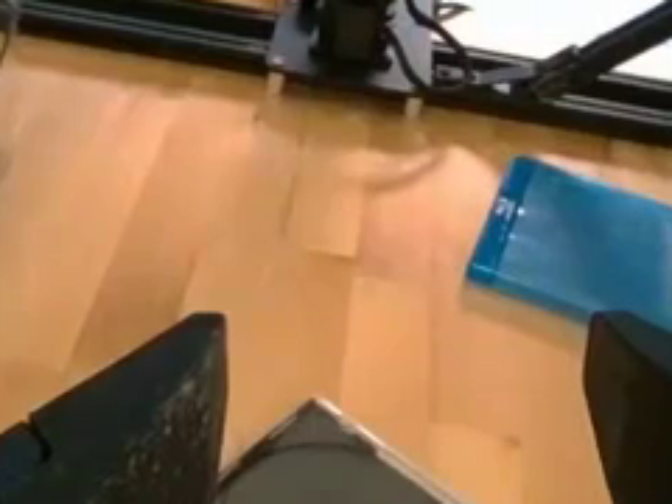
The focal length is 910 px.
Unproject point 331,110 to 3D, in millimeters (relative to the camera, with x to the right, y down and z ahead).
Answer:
(-4, -109, 689)

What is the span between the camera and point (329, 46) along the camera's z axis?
69.5 centimetres

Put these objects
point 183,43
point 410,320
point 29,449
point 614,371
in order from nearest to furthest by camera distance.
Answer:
point 29,449 < point 614,371 < point 410,320 < point 183,43

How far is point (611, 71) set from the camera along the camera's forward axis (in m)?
0.753

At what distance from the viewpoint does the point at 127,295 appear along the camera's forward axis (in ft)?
1.679

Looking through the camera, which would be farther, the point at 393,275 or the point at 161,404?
the point at 393,275

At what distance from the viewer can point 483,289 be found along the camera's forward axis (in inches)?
22.12

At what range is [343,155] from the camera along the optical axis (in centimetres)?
64.6

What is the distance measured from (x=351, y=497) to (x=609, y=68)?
41.4 centimetres

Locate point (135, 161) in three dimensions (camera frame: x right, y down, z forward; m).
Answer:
(-0.136, -0.062, 0.604)

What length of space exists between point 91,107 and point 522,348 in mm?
345

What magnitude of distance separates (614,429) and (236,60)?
25.25 inches

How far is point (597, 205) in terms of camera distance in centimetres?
63.3

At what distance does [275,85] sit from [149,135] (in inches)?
4.55

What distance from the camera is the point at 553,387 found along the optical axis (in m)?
0.511

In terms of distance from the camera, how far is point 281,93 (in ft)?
2.282

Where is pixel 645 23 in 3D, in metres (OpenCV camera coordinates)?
(0.225, -0.167, 0.658)

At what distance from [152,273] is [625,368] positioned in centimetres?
45.3

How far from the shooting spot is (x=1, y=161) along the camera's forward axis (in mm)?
581

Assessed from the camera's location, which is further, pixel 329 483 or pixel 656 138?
pixel 656 138

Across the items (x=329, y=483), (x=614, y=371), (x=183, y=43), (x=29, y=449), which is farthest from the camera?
(x=183, y=43)

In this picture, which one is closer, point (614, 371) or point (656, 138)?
point (614, 371)

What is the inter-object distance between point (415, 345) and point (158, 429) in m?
0.447
